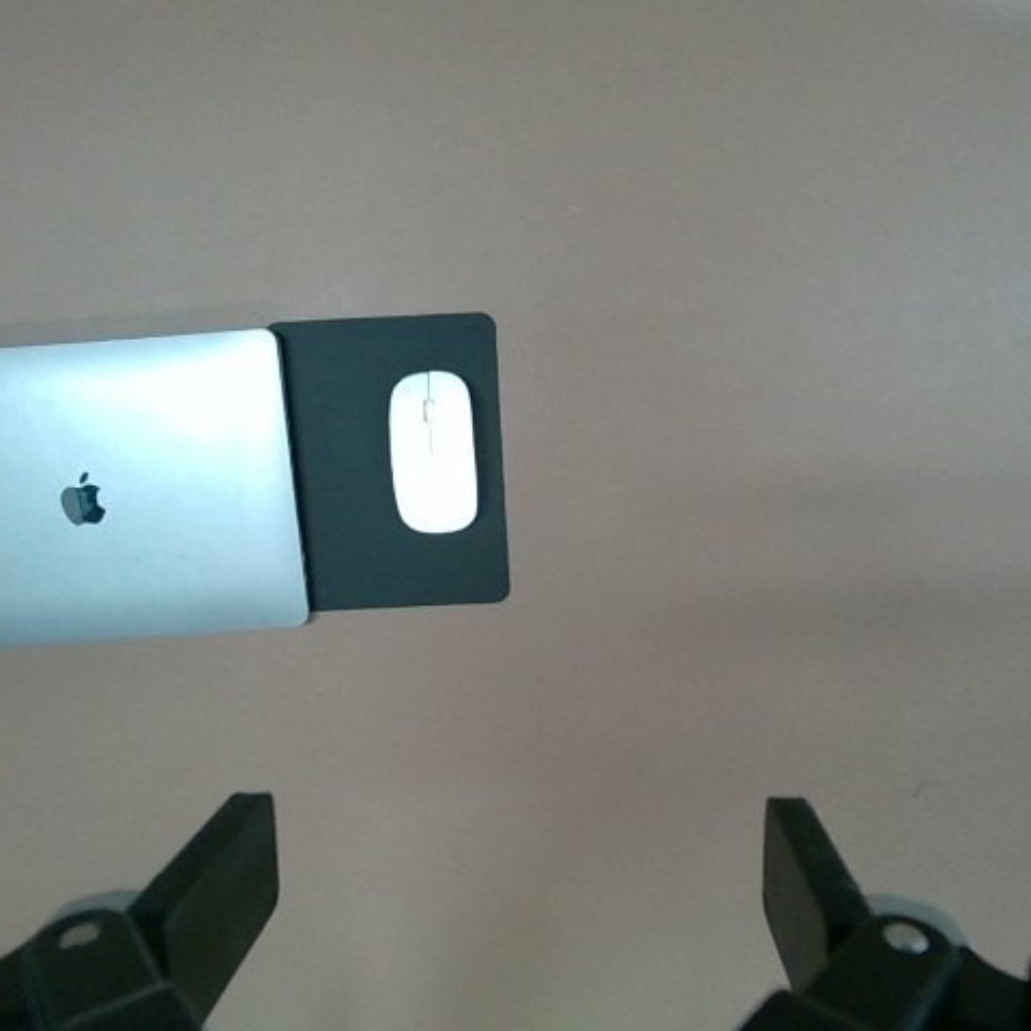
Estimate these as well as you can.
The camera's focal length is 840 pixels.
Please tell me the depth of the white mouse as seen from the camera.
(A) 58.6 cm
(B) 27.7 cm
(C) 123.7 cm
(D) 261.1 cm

(A)

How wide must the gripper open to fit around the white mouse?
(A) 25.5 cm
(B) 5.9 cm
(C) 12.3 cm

(B)

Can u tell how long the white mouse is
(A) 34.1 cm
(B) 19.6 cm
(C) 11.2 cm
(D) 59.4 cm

(C)

